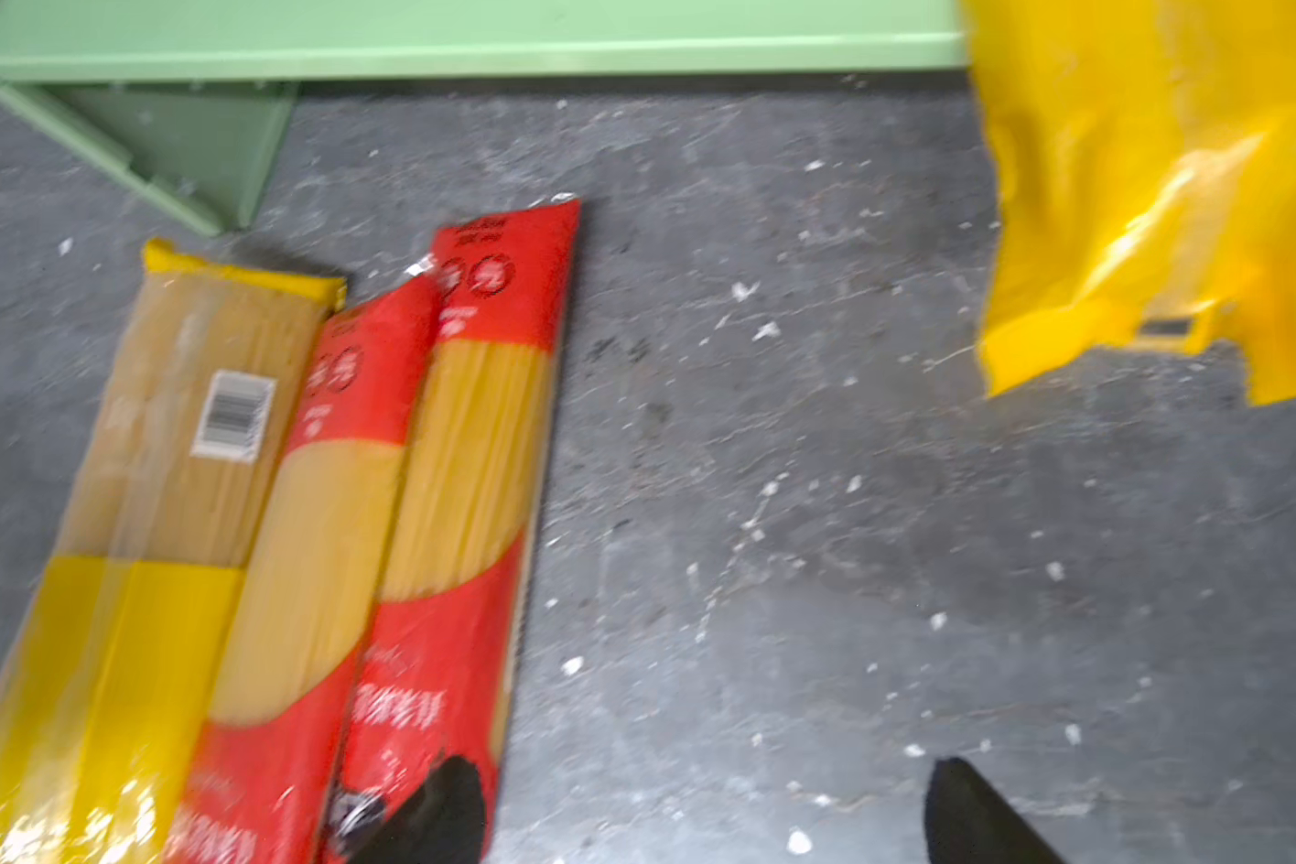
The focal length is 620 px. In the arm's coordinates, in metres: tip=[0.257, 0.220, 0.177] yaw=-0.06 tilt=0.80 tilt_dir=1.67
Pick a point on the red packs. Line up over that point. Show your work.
Red packs: pixel (447, 491)
Going straight down, the gripper lands at: (780, 705)
Error right in the picture ~ -0.136 m
Error up in the picture ~ 0.079 m
Picture right, in the arm's axes = (cos(yaw), sin(yaw)) = (cos(-0.06), sin(-0.06)) = (0.998, -0.060)
Picture up, in the arm's axes = (-sin(yaw), cos(yaw)) = (0.060, 0.998)
Move = error right * picture right + error up * picture up = -0.136 * (0.998, -0.060) + 0.079 * (0.060, 0.998) = (-0.131, 0.087) m
Goal = tip + move = (0.257, 0.220) + (-0.131, 0.087) = (0.126, 0.307) m
Distance to move = sqrt((-0.131)**2 + 0.087**2) = 0.157 m
Lined up before moving (within 0.02 m)? 0.157 >= 0.02, so no
